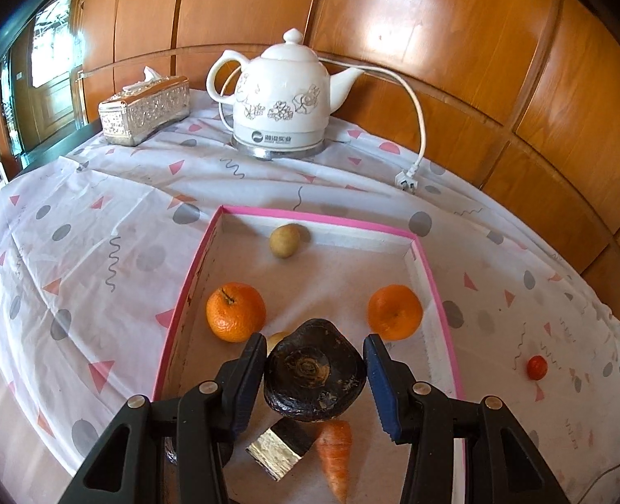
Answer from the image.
Operator: How far from the camera would you say the silver tissue box at <144, 111> is?
Robot: 331 mm
Operator: Which is further off, the tan fruit at <284, 240> or the carrot at <337, 455>?
Robot: the tan fruit
Operator: Order the pink-rimmed tray at <312, 219> and the kettle at <281, 107> by distance to the camera: which is closest?
Robot: the pink-rimmed tray
Operator: Please compute the straight-line distance between the tan fruit at <284, 240> and the pink-rimmed tray at <312, 219>.
Robot: 35 mm
Operator: closer to camera: the spot at <228, 259> or the spot at <222, 430>?
Robot: the spot at <222, 430>
